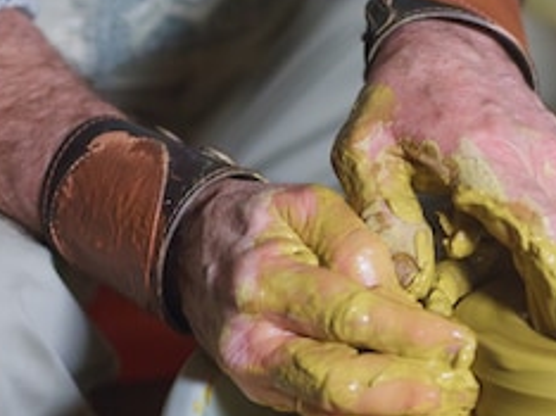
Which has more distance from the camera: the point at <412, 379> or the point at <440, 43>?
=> the point at <440, 43>
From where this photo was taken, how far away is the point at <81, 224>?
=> 4.8 feet
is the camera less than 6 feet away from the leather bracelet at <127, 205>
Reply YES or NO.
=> YES
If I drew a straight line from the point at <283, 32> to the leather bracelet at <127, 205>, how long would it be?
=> 1.6 feet
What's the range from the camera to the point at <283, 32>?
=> 6.1 feet
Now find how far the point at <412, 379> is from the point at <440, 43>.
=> 0.9 feet
